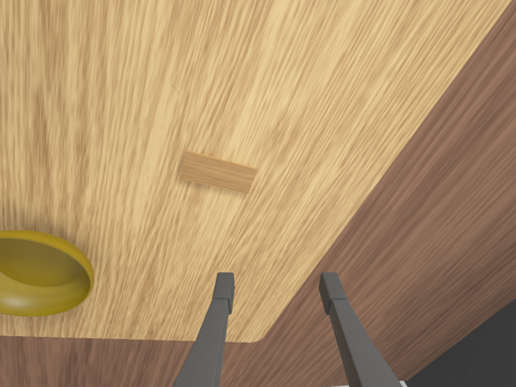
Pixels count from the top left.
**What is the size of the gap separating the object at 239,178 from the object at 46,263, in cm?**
10.0

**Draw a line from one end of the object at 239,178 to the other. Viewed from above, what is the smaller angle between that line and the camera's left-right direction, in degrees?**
20

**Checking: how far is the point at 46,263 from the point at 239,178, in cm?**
18.5

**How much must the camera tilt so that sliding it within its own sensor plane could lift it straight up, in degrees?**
57

